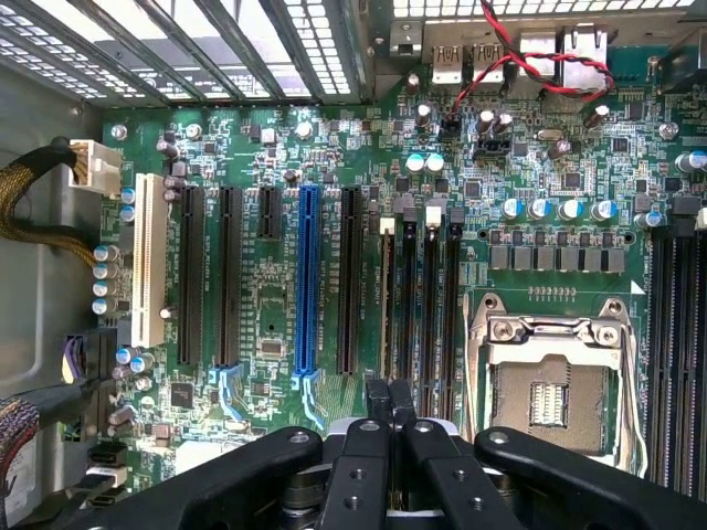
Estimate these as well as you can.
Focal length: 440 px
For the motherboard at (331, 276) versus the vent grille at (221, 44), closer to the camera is the vent grille.
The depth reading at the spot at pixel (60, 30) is 15.4 cm.
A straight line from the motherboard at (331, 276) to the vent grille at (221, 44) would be 11.1 cm long.
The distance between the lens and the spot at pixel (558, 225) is 20.4 cm.
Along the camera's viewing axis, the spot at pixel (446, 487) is 8.1 cm out.
